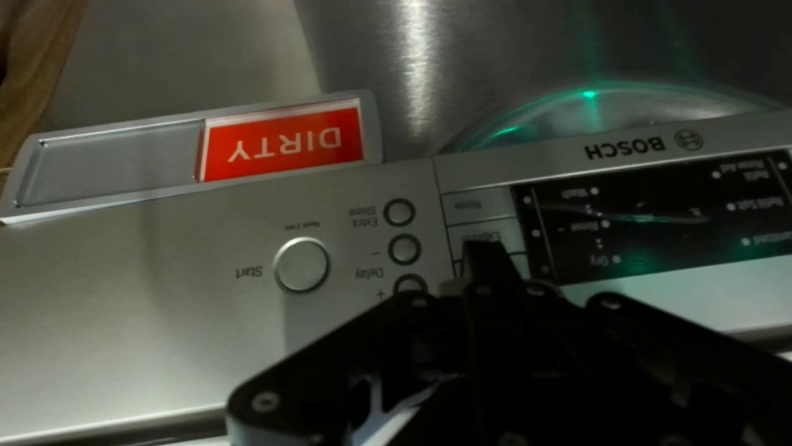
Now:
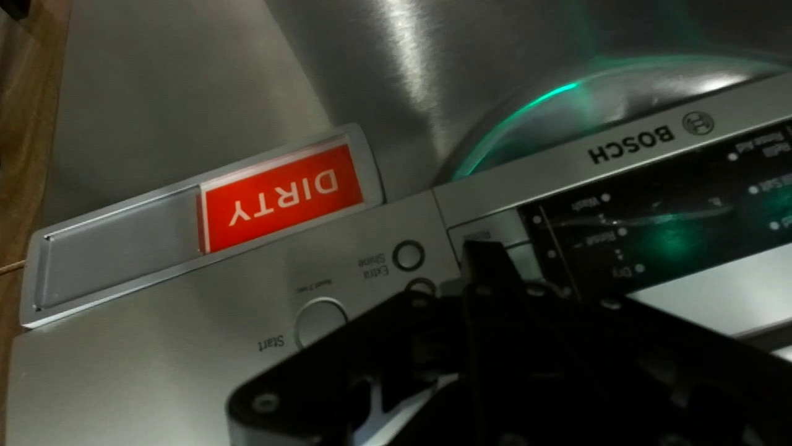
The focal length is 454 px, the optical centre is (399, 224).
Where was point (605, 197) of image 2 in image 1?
[594, 190]
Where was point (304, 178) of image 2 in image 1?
[310, 131]
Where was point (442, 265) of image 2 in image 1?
[431, 226]
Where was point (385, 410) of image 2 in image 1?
on the gripper
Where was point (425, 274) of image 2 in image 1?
[413, 231]
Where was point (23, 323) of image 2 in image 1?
[0, 217]
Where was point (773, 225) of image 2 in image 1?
[745, 241]
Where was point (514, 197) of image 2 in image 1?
[509, 176]
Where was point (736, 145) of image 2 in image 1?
[721, 165]
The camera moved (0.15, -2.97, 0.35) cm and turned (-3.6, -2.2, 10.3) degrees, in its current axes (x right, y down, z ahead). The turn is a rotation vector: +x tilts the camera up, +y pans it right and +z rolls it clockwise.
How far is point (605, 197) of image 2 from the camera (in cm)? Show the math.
Match in image 1: (594, 190)
Lens distortion: small
Corrected for the turn = (594, 190) rotated by (3.6, 2.2, -10.3) degrees = (605, 123)
Shift in y = 123 - 197 = -74 px
Pixels from centre = 123 - 224 = -101 px
Depth = (focal length * move down - pixels from centre * move ahead) / shift = (454 * (-2.97) - (-101) * 0.35) / (-74) = (-1348.38 - (-35.35)) / (-74) = -1313.03 / (-74) = 17.7 cm
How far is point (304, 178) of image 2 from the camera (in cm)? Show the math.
Match in image 1: (310, 131)
Lens distortion: small
Corrected for the turn = (310, 131) rotated by (3.6, 2.2, -10.3) degrees = (309, 118)
Shift in y = 118 - 178 = -60 px
Pixels from centre = 118 - 224 = -106 px
Depth = (focal length * move down - pixels from centre * move ahead) / shift = (454 * (-2.97) - (-106) * 0.35) / (-60) = (-1348.38 - (-37.1)) / (-60) = -1311.28 / (-60) = 21.9 cm
